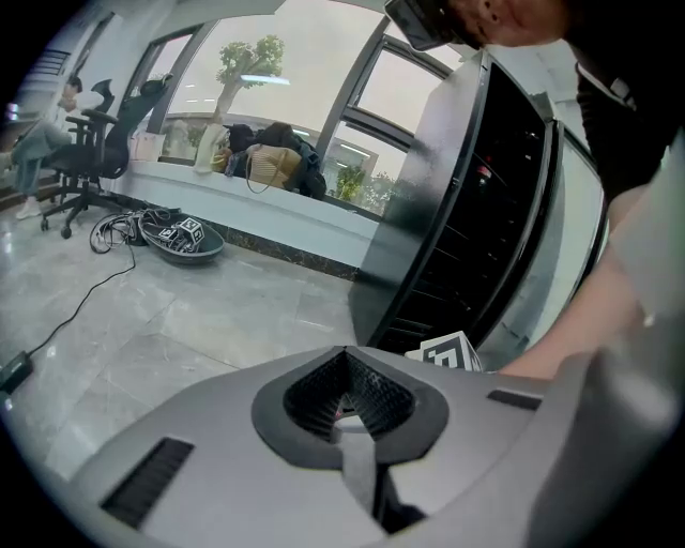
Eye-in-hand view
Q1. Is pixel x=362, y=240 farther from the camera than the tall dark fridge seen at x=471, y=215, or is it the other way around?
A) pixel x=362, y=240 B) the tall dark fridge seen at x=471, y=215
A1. A

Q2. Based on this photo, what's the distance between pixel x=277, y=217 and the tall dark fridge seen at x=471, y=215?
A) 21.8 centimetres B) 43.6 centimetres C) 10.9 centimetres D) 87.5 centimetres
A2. D

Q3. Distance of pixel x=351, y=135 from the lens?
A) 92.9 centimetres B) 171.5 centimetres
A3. A

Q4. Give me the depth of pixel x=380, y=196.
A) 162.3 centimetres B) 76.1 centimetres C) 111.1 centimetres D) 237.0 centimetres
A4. C

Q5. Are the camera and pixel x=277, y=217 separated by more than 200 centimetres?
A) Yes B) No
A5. B

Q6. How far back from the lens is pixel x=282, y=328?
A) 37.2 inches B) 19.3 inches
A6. B

